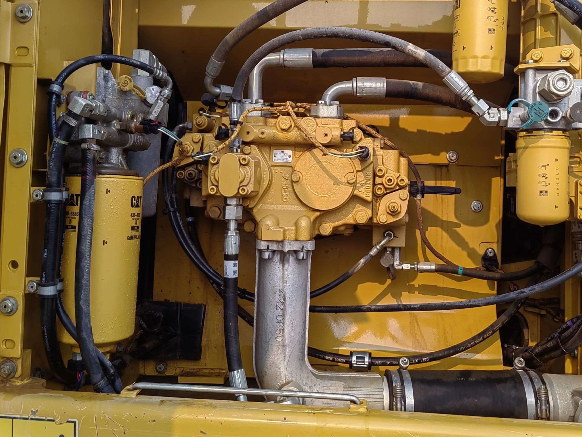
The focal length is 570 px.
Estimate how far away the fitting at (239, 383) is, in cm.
96.7
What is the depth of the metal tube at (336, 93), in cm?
109.5
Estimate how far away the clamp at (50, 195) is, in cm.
100.0
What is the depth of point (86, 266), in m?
0.85
